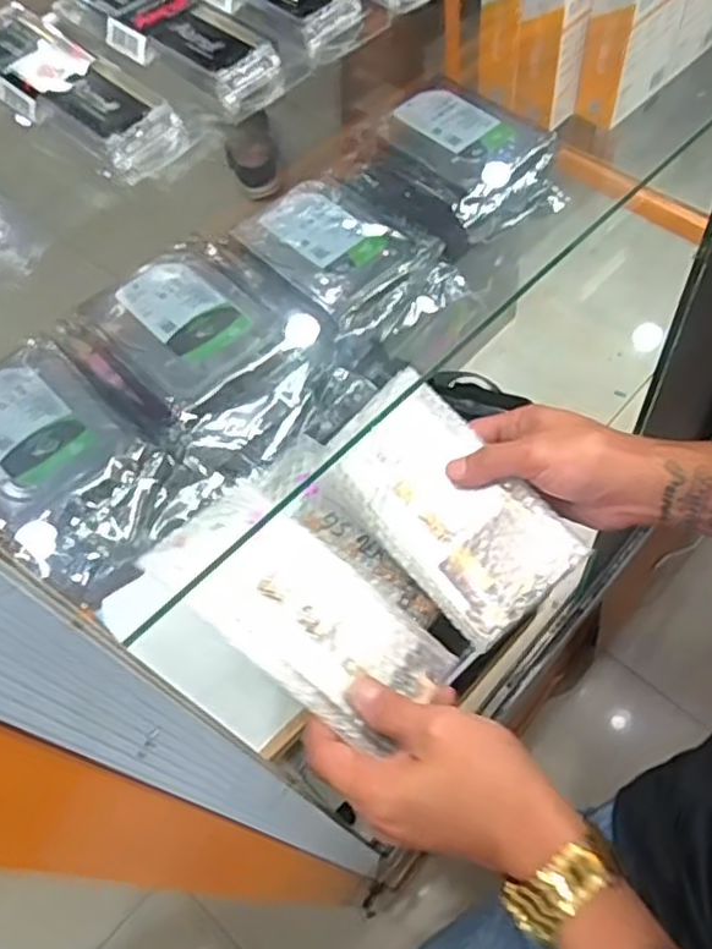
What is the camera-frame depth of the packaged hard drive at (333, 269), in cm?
66.9
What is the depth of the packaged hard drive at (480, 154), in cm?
71.3
